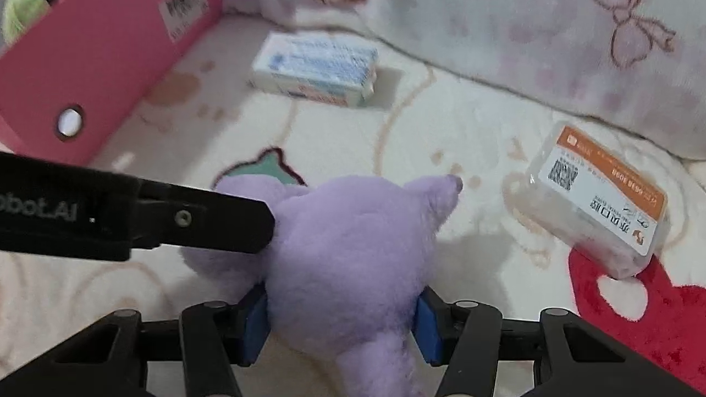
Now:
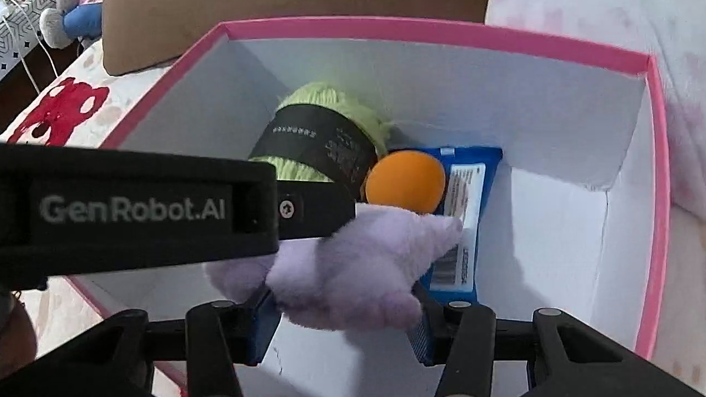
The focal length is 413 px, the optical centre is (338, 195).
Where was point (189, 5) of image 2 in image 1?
out of view
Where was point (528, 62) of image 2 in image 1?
out of view
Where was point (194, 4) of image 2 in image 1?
out of view
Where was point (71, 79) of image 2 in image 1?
out of view
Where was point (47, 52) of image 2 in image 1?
out of view
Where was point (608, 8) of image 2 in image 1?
out of view
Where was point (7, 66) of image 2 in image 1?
out of view
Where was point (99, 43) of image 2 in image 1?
out of view
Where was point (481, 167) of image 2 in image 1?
out of view
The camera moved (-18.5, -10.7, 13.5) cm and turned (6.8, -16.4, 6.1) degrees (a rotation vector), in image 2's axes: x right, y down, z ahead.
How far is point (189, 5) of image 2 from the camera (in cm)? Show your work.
Match in image 1: out of view, so can't triangulate
Depth by eye ≈ 39.9 cm
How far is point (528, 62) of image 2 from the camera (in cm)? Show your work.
Match in image 1: out of view, so can't triangulate
Depth by eye ≈ 17.6 cm
